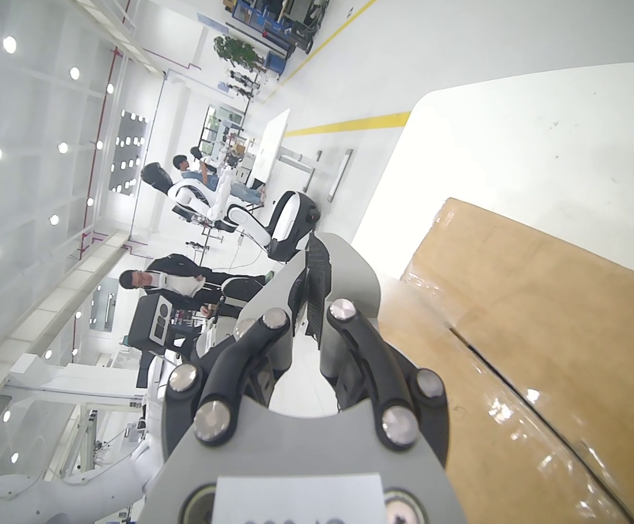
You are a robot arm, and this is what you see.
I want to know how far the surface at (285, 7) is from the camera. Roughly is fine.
363 cm.
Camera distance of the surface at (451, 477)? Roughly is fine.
22 cm.
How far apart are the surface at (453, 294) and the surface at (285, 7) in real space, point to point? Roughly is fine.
538 cm.
